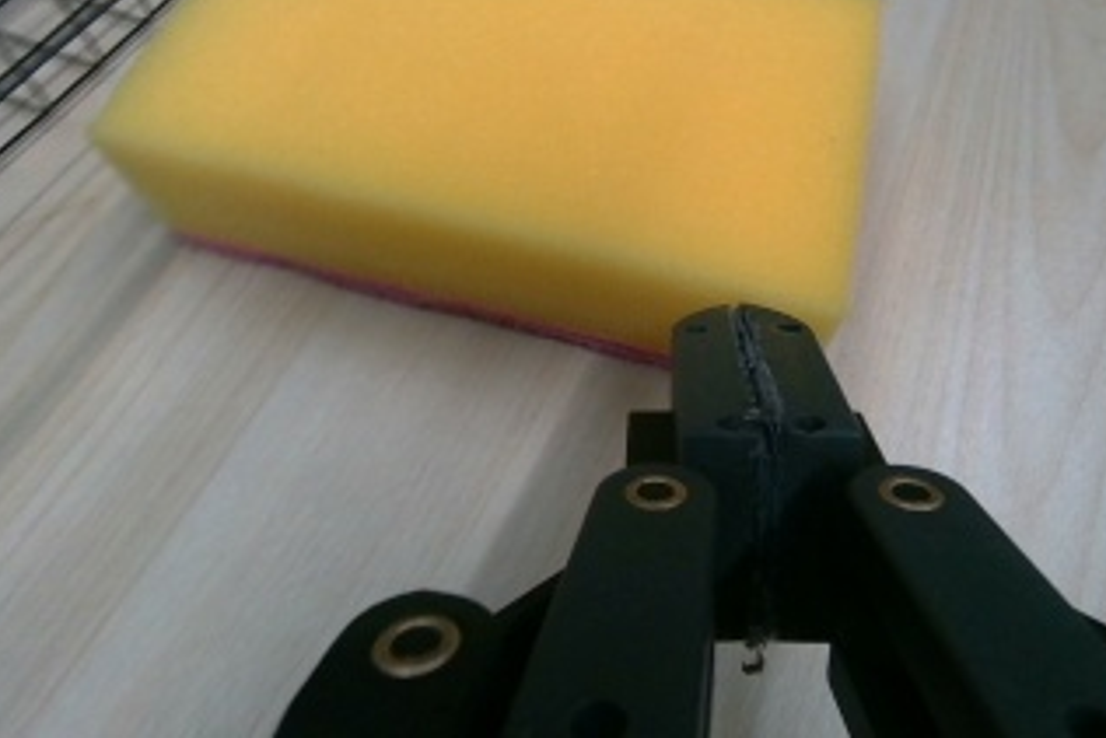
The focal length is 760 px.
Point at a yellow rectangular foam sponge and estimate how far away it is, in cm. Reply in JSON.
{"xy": [481, 103], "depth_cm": 11.8}
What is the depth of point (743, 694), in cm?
9.3
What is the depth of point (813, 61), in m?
0.133
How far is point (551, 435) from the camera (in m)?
0.123
